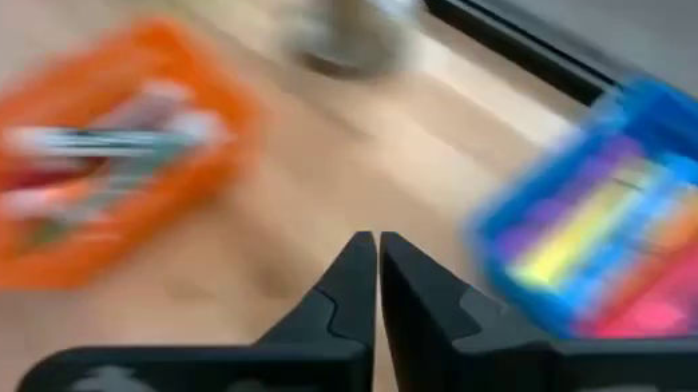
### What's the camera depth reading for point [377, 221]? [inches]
10.6 inches.

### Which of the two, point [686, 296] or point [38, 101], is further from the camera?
Point [38, 101].

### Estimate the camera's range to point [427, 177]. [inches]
11.1 inches.

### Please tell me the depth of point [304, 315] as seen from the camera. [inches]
2.6 inches.

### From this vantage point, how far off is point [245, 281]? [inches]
9.8 inches.

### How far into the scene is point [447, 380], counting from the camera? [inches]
2.5 inches.

